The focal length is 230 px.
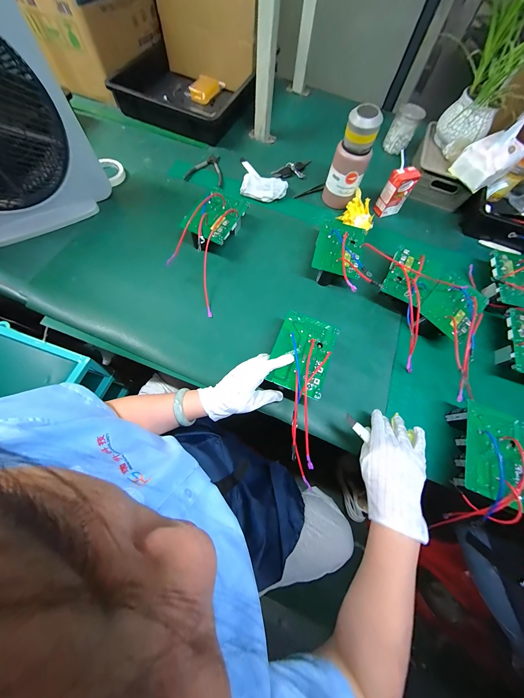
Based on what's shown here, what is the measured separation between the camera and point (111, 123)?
0.71 metres

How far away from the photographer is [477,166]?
1.865 ft

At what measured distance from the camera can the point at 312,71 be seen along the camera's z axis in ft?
4.13

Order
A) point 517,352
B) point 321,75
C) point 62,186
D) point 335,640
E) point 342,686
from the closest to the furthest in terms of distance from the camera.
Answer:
point 342,686 < point 335,640 < point 517,352 < point 62,186 < point 321,75

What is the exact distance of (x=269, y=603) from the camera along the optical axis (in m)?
0.93

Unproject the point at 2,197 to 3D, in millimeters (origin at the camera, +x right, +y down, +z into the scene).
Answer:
(-551, -320, 497)

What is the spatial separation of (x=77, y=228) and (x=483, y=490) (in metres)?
0.99

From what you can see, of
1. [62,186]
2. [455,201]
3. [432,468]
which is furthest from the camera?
[455,201]

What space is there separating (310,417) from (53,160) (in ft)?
2.48

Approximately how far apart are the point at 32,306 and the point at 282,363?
544 mm

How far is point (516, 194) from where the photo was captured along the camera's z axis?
70.4 centimetres

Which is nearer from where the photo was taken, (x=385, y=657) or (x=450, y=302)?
(x=385, y=657)

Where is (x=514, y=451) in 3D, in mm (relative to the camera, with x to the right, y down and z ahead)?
(438, 177, 407)

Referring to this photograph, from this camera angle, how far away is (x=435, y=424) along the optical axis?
1.566ft

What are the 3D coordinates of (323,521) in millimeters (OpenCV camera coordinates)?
(151, 425, 577)

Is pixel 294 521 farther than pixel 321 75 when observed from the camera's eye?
No

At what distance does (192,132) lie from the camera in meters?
0.71

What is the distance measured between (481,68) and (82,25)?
3.264ft

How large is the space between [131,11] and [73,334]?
95.7 centimetres

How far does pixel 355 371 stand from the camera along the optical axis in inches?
19.78

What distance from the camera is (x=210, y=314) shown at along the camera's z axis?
1.710 ft

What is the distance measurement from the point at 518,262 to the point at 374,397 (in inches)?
19.43

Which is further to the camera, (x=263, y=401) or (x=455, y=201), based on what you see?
(x=455, y=201)
